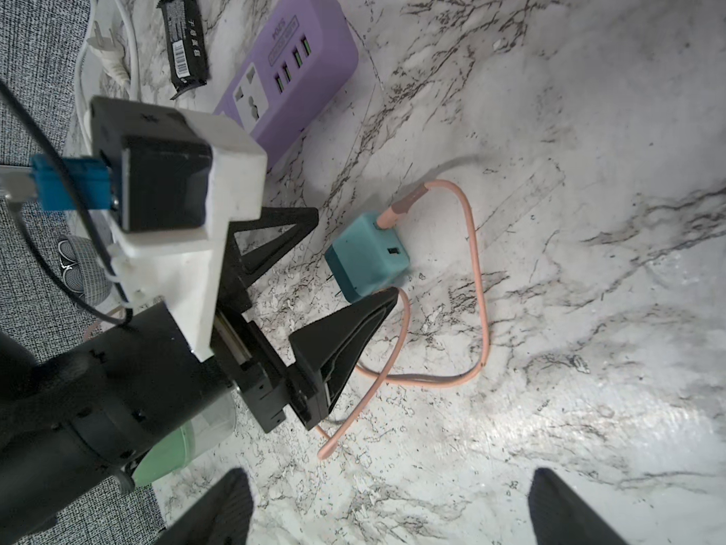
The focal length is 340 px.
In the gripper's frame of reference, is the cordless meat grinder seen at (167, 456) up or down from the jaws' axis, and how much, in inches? Down 9.1 in
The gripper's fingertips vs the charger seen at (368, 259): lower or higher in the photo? Lower
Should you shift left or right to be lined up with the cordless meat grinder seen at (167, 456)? Left
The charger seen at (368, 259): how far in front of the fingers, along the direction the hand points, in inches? Approximately 5.6 in
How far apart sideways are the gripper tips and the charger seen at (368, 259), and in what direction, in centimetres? Left 1.7 cm
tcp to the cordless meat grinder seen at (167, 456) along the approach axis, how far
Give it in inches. Approximately 8.0 in
